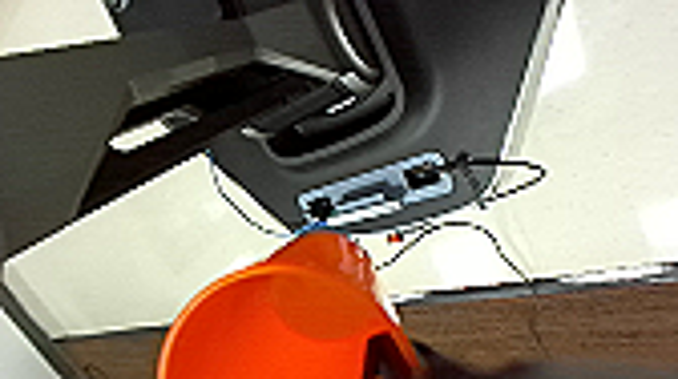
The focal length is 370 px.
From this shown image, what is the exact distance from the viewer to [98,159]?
16.3cm

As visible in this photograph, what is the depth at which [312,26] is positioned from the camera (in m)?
0.325

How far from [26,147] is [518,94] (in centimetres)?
37.5

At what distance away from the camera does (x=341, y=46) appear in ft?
1.109

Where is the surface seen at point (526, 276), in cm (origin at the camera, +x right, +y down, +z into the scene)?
(41.5, 19.2, 80.4)

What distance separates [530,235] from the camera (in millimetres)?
754

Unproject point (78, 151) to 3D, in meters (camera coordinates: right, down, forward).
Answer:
(-0.111, -0.017, 0.156)

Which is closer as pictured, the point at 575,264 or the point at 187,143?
the point at 187,143

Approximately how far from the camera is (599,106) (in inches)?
23.52

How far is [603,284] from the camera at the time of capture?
73.7 centimetres

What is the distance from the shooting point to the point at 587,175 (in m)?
0.653

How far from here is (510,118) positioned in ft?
1.200

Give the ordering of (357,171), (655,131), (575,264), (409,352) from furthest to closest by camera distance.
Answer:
(575,264)
(655,131)
(357,171)
(409,352)

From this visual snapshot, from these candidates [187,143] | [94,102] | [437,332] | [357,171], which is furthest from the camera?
[437,332]

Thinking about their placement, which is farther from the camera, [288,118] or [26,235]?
[288,118]

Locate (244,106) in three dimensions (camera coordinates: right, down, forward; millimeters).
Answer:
(-69, -61, 268)

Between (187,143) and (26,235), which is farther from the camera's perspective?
(187,143)

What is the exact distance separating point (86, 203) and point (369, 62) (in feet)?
0.902

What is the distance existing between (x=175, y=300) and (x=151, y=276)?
0.482 ft

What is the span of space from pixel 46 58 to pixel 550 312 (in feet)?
3.148

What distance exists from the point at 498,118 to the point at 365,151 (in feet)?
0.509

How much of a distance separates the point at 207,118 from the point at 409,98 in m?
0.236

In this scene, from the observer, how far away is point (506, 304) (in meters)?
0.858
